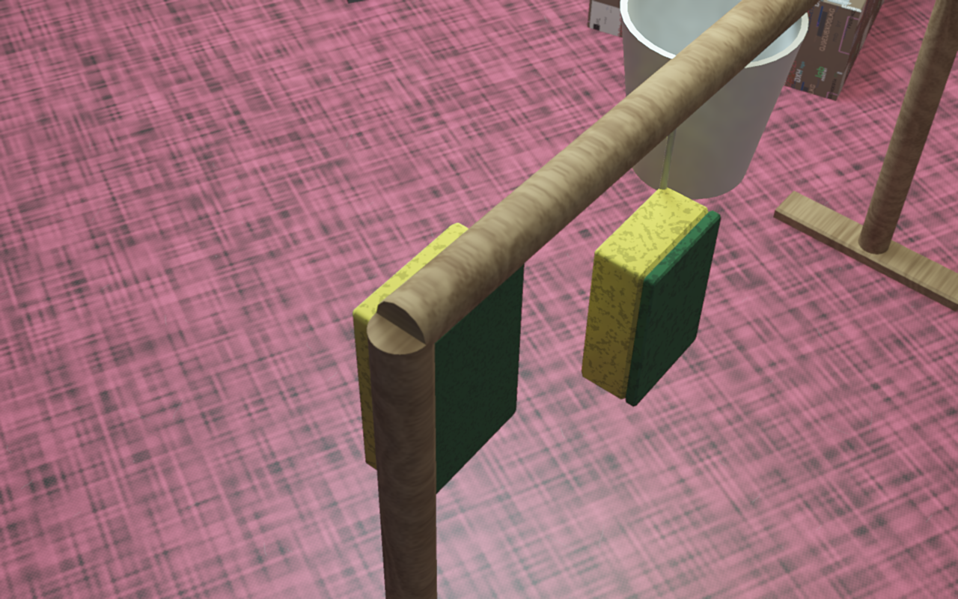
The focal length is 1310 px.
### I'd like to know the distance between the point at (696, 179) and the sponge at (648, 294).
That's roughly 0.112 metres.

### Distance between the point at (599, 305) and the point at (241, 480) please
It's about 0.376 metres.

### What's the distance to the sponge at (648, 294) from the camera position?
The camera is 0.571 metres from the sponge at (648, 294).

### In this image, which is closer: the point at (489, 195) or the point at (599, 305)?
Should be the point at (599, 305).

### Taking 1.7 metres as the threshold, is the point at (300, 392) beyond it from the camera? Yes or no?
no

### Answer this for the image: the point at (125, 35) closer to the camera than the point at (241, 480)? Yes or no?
no

